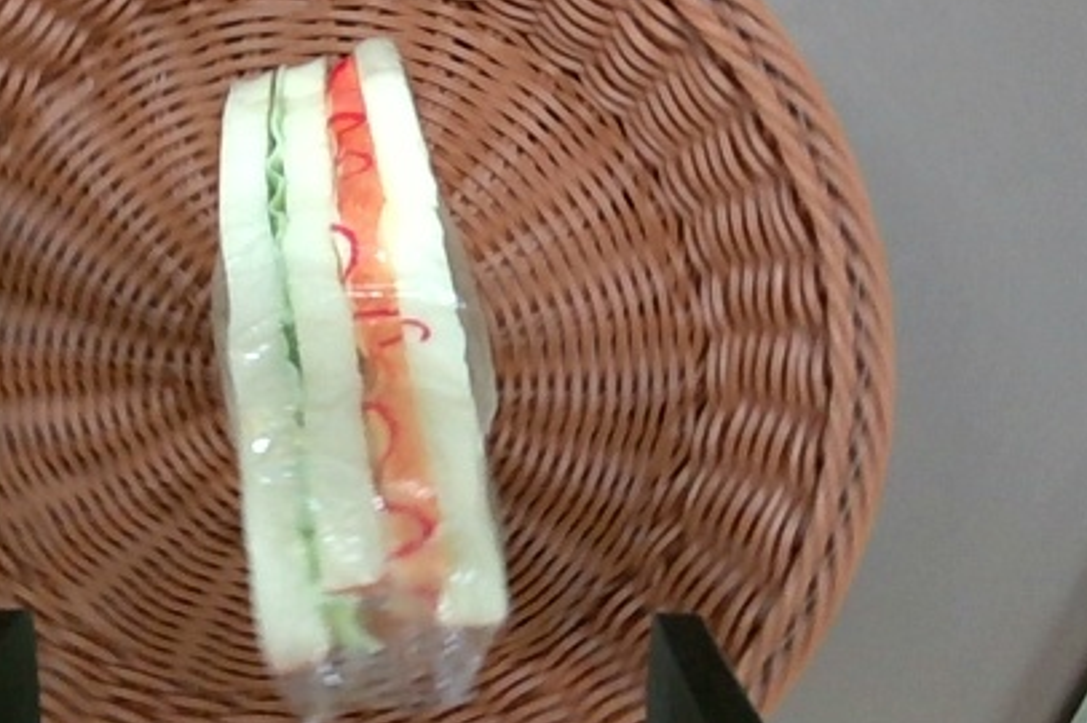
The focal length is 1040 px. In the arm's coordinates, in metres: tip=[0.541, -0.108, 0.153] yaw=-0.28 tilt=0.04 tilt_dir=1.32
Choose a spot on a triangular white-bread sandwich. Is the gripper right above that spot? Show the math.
Triangular white-bread sandwich: at (357, 370)
Spot straight below the gripper: (363, 553)
Gap right in the picture ≈ -0.001 m
Gap up in the picture ≈ 0.033 m
Picture right, in the arm's axes = (cos(yaw), sin(yaw)) = (cos(-0.28), sin(-0.28)) = (0.961, -0.276)
Picture up, in the arm's axes = (-sin(yaw), cos(yaw)) = (0.276, 0.961)
Move = gap right × picture right + gap up × picture up = -0.001 × (0.961, -0.276) + 0.033 × (0.276, 0.961) = (0.008, 0.032) m
New position = tip + move = (0.541, -0.108) + (0.008, 0.032) = (0.549, -0.076) m
Length of the move = √(0.008² + 0.032²) = 0.033 m
Lined up (within 0.02 m)? 0.033 ≥ 0.02, so no
